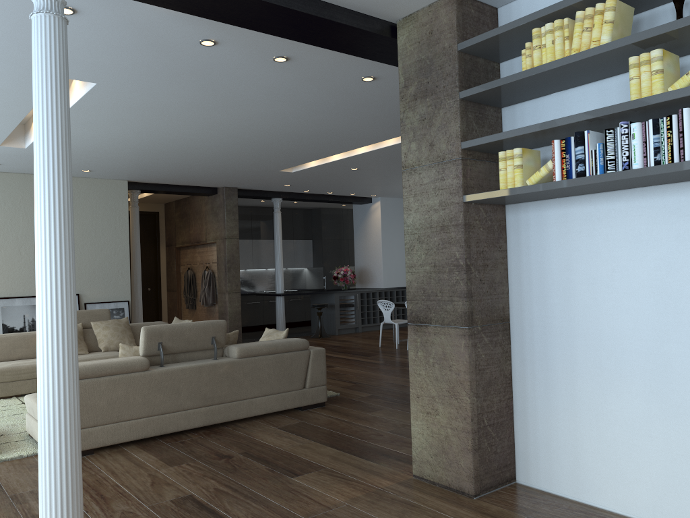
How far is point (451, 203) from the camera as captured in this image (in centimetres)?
360

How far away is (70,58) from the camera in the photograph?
14.5 feet

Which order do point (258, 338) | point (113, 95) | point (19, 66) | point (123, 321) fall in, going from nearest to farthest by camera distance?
point (19, 66)
point (113, 95)
point (123, 321)
point (258, 338)

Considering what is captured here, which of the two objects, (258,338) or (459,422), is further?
(258,338)

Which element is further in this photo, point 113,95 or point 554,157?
point 113,95

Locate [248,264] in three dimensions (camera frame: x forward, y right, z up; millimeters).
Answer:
(14401, -2314, -122)

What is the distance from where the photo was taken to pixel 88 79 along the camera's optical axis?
4904 millimetres

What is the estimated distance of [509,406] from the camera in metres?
3.73

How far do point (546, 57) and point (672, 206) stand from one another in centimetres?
99

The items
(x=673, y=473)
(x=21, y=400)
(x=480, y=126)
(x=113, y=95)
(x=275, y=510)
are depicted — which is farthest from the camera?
(x=21, y=400)

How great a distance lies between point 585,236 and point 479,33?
140cm

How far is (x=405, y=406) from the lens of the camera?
5.91 metres

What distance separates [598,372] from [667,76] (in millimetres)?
1573

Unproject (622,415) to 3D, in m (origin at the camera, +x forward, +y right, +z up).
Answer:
(3.21, 1.49, -0.84)

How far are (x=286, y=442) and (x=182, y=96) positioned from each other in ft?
10.4

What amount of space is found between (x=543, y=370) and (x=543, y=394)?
5.7 inches

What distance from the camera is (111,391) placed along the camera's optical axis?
186 inches

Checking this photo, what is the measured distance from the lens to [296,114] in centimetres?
620

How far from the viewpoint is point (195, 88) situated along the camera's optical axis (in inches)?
206

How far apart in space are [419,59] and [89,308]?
299 inches

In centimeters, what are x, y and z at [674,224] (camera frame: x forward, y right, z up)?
(298, 165, 17)

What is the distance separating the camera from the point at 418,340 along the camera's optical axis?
3.83 metres

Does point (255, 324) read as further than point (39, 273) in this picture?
Yes
